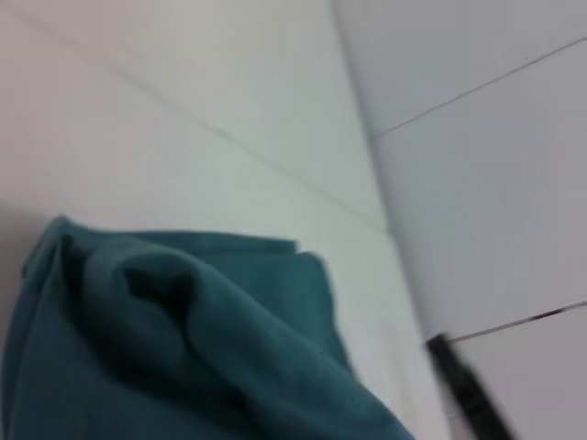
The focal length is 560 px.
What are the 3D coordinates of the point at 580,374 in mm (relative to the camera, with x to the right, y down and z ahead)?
(416, 215, 803)

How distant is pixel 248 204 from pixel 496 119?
0.558 meters

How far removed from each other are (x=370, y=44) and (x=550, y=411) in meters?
0.702

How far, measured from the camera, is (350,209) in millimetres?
815

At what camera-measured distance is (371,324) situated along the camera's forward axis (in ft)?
2.376

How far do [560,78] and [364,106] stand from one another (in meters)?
0.332

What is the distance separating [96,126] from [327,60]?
0.667m

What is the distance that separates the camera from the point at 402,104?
101.7cm

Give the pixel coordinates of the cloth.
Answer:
(183,357)

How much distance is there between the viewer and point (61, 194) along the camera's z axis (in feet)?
1.126

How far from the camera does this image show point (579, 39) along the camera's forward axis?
87.5 centimetres

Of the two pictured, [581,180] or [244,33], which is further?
[581,180]

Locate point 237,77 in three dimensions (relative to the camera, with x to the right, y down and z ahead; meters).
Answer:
(-0.057, -0.165, 0.630)

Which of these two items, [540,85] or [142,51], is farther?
[540,85]

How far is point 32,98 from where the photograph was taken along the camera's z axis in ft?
1.149

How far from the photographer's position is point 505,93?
922 mm

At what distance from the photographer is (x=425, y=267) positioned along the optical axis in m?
0.945

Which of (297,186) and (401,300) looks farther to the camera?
(401,300)
